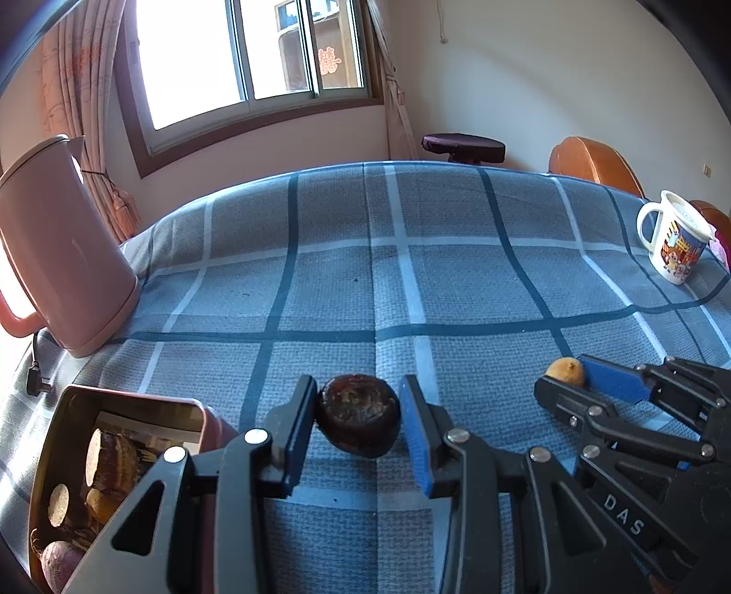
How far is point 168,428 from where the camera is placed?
13.6cm

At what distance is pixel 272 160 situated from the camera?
3.780 feet

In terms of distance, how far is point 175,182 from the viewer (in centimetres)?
79.7

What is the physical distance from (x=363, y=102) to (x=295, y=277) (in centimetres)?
194.5

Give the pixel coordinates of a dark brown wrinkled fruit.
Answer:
[357, 420]

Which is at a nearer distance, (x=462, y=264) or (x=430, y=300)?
(x=430, y=300)

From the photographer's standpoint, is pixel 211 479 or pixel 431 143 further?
pixel 431 143

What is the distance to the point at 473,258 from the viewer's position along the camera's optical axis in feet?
0.757

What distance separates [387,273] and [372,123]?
2.023m

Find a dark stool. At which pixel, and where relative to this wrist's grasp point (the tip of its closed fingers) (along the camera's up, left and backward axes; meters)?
(464, 145), offset (1.117, -0.694, -1.349)

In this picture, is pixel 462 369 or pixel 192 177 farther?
pixel 192 177

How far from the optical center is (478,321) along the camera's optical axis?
18.0cm

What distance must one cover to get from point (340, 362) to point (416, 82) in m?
2.537

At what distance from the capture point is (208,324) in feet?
0.675

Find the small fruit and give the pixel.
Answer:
(564, 371)

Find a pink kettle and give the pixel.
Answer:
[59, 255]

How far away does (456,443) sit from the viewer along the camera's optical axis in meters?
0.074

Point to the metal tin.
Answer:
(47, 461)

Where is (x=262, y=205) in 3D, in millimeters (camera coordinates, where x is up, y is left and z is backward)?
(115, 102, -272)

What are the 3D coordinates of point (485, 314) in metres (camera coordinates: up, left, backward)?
(-0.001, -0.092, -0.185)

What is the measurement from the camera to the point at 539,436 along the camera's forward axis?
0.116 metres

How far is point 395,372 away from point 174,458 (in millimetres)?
123
